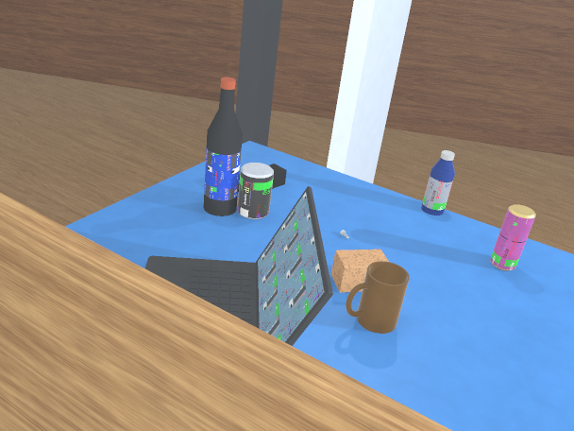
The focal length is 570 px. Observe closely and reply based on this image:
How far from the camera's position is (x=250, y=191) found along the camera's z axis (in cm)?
124.3

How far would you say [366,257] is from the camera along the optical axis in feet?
3.568

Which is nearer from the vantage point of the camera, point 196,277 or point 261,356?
point 261,356

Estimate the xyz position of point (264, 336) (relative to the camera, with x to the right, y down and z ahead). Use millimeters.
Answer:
(-13, 73, 343)

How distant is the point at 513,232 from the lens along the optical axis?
3.841 feet

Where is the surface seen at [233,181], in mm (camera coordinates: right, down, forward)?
(-117, -74, 1247)

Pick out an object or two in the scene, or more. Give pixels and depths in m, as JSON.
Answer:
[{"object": "can", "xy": [513, 237], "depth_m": 1.175}, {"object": "bottle", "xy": [223, 155], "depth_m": 1.203}, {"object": "mug", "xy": [379, 297], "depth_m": 0.956}]

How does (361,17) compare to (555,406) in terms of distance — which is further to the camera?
(361,17)

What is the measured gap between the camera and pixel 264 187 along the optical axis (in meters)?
1.244

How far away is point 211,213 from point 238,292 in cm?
30.4

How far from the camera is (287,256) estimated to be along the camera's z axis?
3.169ft

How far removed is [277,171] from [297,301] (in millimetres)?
627

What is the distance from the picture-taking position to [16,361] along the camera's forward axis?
51.1 centimetres

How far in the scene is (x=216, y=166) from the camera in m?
1.217

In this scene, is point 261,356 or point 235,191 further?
point 235,191

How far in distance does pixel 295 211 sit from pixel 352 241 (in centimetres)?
25.8

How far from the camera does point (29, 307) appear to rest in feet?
1.503

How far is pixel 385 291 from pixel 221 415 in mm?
613
